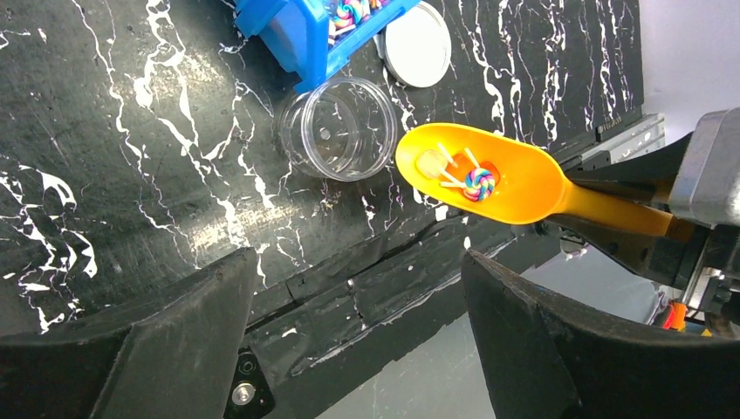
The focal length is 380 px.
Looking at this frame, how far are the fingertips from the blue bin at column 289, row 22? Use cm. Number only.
18.3
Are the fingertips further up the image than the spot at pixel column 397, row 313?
yes
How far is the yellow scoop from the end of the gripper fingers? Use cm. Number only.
18.3
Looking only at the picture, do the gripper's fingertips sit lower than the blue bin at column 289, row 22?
yes
